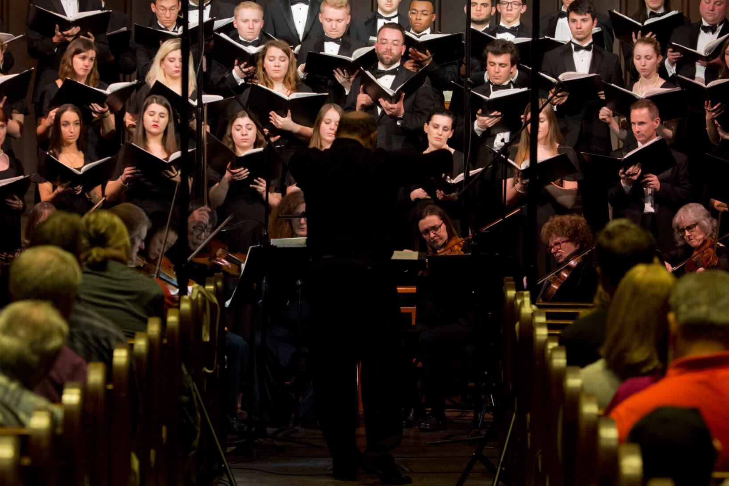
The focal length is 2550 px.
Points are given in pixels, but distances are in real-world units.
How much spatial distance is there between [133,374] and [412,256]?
3288 mm

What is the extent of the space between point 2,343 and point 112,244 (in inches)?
84.2

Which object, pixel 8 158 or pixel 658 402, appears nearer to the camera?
pixel 658 402

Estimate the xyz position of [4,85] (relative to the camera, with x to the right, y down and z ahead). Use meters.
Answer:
(-1.77, -0.78, 12.52)

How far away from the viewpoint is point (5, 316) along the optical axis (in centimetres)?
493

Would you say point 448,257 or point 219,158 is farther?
point 219,158

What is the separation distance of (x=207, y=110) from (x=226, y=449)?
11.9 feet

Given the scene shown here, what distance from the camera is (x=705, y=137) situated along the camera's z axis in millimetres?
13124

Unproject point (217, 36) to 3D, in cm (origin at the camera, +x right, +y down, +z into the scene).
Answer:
(-74, -104, 1279)

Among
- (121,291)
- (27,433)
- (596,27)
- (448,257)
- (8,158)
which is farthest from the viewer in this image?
(596,27)

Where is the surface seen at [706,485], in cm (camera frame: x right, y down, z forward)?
(53, 38, 398)

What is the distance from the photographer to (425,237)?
11.2 m

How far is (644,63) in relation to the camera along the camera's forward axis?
43.3 feet

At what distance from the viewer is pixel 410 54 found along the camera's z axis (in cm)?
1329

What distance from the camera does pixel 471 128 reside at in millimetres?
12256

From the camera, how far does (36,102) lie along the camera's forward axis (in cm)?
1397

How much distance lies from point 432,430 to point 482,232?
108 cm

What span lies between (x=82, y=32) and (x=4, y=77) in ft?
3.18

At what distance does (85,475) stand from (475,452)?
12.1 ft

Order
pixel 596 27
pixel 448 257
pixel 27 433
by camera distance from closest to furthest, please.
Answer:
pixel 27 433
pixel 448 257
pixel 596 27

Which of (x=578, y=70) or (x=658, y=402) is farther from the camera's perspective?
(x=578, y=70)

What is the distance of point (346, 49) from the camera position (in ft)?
45.5

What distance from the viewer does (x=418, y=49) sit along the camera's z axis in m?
13.1
